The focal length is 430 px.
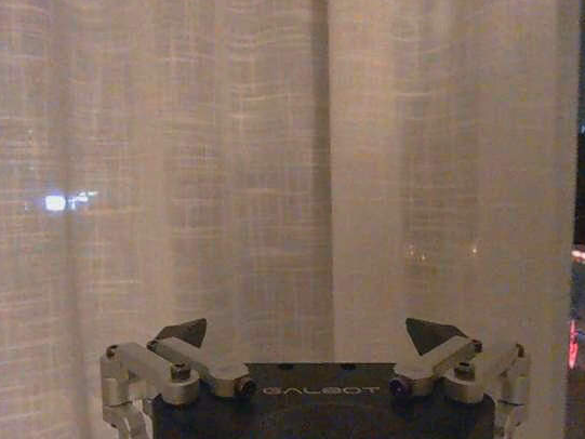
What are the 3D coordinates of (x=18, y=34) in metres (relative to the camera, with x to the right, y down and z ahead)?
(-0.303, -0.205, 0.466)

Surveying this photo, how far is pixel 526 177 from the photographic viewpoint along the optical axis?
1.263 feet

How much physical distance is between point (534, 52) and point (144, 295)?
488 millimetres

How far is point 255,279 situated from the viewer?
514 millimetres

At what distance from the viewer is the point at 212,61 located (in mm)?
481

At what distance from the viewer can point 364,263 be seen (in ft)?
1.48

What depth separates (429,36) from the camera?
428 mm

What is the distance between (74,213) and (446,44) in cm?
45.4

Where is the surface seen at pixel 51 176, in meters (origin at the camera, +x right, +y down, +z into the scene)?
(-0.275, -0.049, 0.479)

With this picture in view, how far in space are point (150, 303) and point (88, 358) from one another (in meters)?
0.10

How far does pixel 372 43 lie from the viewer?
436 mm

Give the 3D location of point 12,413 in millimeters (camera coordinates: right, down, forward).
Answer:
(-304, 211, 449)

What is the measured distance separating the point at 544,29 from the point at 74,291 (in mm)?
557

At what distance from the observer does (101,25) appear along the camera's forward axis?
1.717 ft

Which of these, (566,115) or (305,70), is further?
(305,70)

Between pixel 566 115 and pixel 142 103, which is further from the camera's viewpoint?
pixel 142 103

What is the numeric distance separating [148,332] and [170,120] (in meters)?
0.26

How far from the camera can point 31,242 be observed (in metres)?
0.46

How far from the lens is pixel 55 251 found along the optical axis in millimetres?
478

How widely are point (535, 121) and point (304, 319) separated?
0.33 m
